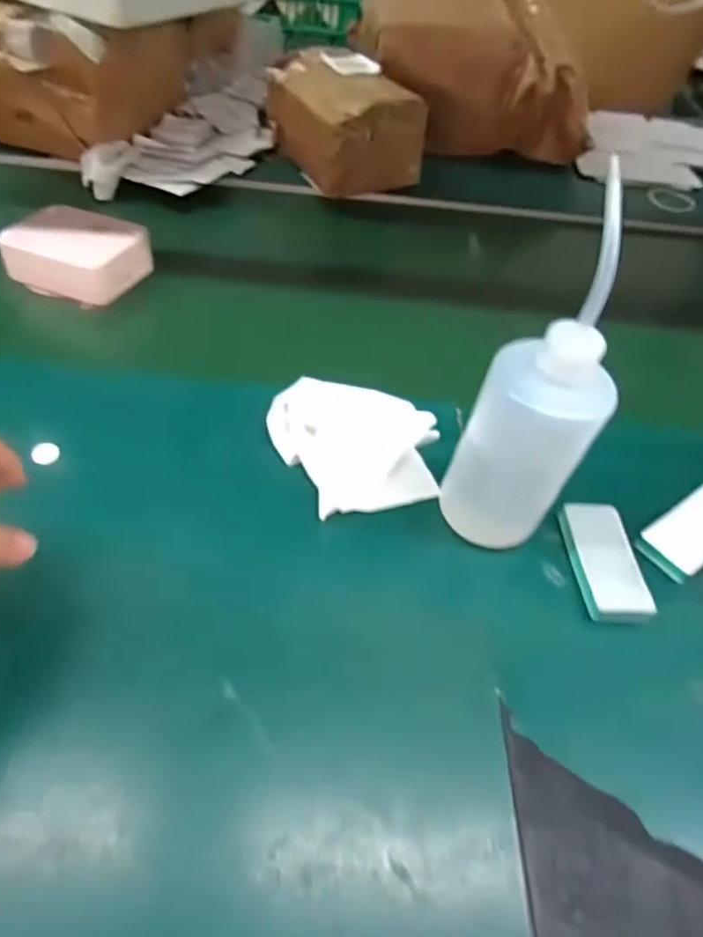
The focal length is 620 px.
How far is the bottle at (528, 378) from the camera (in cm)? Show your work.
Endpoints: (622, 195), (439, 509)
True size ≈ 23.6 cm
Apparent size = √((622 − 439)² + (509 − 195)²) = 363 px
Depth = focal length × true size / apparent size = 620 × 23.6 / 363 = 40.3 cm
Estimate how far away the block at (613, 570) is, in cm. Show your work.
Endpoints: (582, 503), (627, 623)
True size ≈ 9.5 cm
Apparent size = √((627 − 582)² + (623 − 503)²) = 128 px
Depth = focal length × true size / apparent size = 620 × 9.5 / 128 = 46.0 cm
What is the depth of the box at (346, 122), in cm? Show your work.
Endpoints: (268, 114), (427, 114)
True size ≈ 21.5 cm
Apparent size = 427 − 268 = 159 px
Depth = focal length × true size / apparent size = 620 × 21.5 / 159 = 83.8 cm
